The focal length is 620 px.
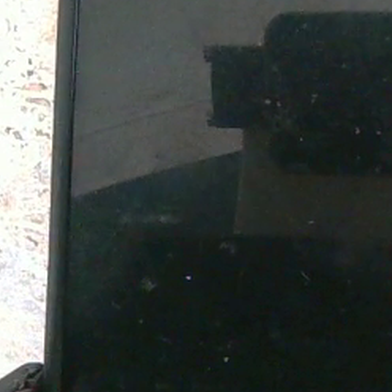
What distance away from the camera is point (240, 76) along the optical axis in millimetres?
83

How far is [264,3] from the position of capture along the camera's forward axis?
0.267 ft

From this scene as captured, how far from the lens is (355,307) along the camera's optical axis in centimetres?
8.6

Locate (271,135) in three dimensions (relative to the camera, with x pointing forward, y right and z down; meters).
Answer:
(0.084, 0.010, -0.008)

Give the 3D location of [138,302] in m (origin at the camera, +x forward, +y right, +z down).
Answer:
(0.091, -0.008, 0.015)

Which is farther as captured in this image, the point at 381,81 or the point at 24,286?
the point at 24,286

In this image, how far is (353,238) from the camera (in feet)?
0.276

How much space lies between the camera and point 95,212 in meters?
0.090

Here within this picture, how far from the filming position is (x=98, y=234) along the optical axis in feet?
0.295

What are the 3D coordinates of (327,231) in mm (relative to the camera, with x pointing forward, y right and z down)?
(85, 18, 5)

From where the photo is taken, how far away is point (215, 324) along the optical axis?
0.089 meters

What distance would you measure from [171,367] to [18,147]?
4.0cm

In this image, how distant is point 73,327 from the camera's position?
3.66 inches

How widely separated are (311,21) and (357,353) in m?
0.047

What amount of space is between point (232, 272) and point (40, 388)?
3.3 cm

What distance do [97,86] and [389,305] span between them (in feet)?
0.166

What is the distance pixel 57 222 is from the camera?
0.299 ft

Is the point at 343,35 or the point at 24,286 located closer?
the point at 343,35

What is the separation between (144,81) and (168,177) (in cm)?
1.3
